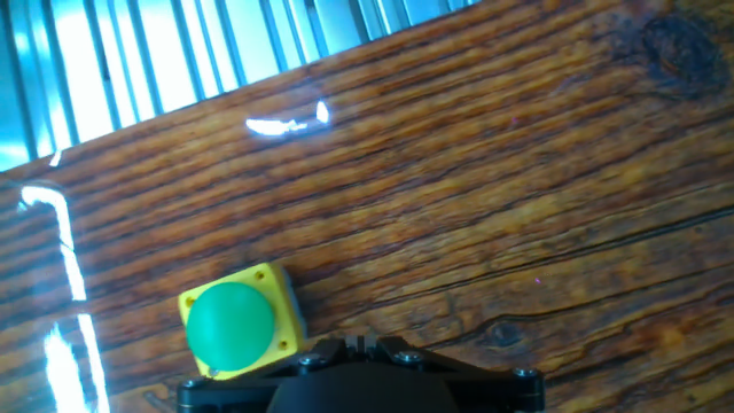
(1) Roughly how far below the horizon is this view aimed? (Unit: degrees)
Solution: 82
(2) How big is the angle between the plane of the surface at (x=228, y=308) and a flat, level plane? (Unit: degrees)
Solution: 0
